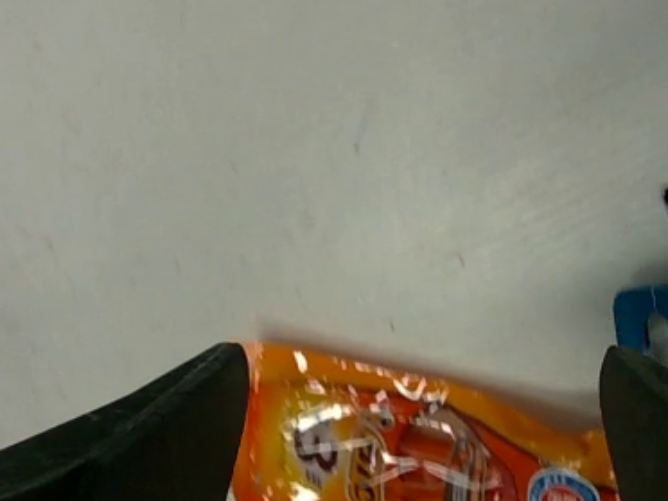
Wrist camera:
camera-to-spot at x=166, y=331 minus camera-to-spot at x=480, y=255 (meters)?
0.079 meters.

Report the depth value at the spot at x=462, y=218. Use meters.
0.251 meters.

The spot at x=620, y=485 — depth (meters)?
0.126 meters.

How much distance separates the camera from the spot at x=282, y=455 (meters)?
0.278 meters.

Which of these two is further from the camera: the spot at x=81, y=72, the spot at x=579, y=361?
The spot at x=81, y=72.

